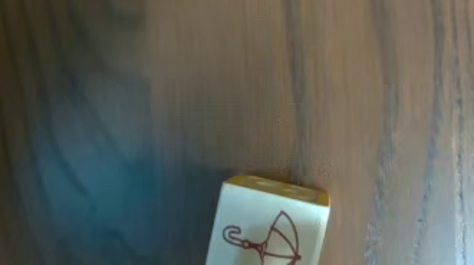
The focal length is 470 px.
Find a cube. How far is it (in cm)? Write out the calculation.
Location: (273, 214)
Edge pixels: (213, 230), (319, 253)
Size in pixels = sqrt((319 - 213)^2 + (253 - 230)^2) = 108 px
Physical size ≈ 2.9 cm
Distance from the camera = focal length * physical size / size in pixels = 470 * 2.9 / 108 = 12.6 cm
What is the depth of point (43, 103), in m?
0.168
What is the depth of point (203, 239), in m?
0.158
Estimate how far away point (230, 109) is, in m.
0.155
